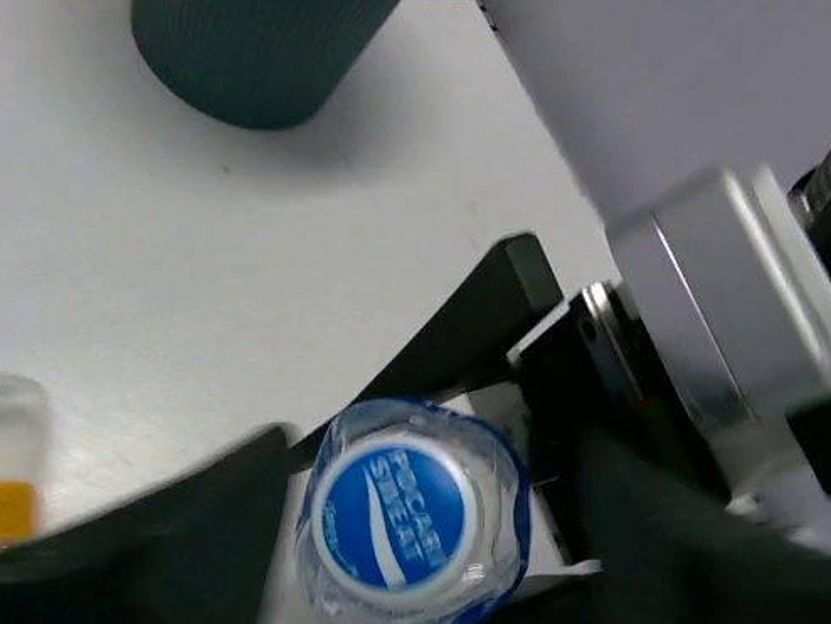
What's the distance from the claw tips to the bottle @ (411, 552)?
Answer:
0.027m
